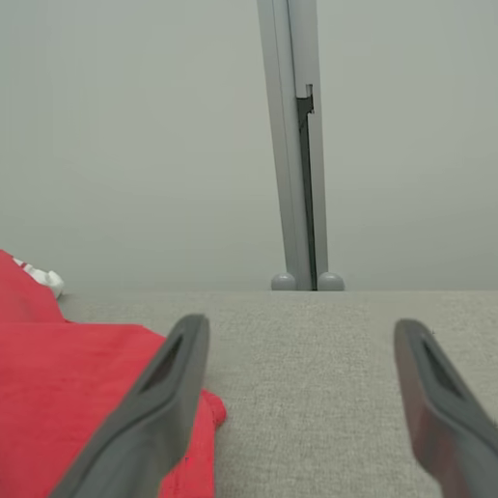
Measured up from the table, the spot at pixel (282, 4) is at 23 cm.
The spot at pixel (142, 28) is 21 cm above the table.
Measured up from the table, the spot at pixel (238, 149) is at 7 cm.
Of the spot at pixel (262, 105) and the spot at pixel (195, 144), the spot at pixel (195, 144) is lower.
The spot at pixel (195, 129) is 9 cm above the table.
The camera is 18 cm above the table.
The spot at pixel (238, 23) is 21 cm above the table.
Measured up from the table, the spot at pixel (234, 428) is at 0 cm.
